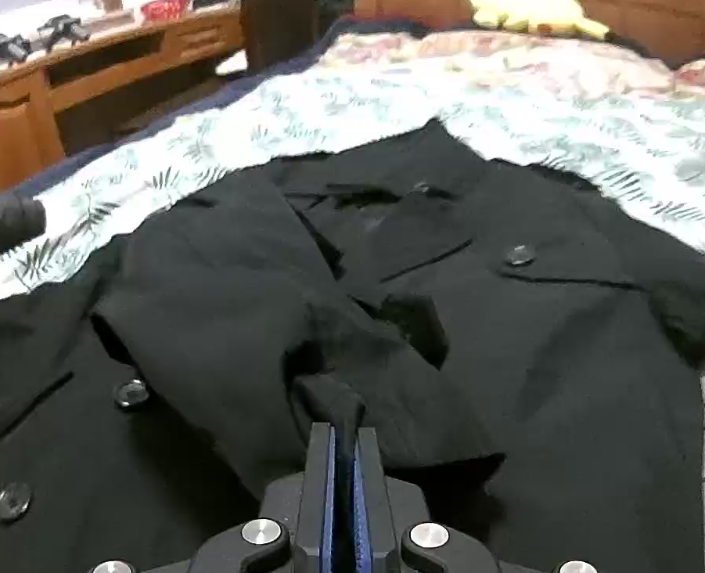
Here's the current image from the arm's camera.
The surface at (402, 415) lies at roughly 14.9 centimetres from the camera.
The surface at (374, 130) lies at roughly 69.6 centimetres from the camera.
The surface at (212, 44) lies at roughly 167.7 centimetres from the camera.
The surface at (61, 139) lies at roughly 123.5 centimetres from the camera.
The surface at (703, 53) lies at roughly 122.0 centimetres from the camera.
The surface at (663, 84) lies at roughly 99.4 centimetres from the camera.
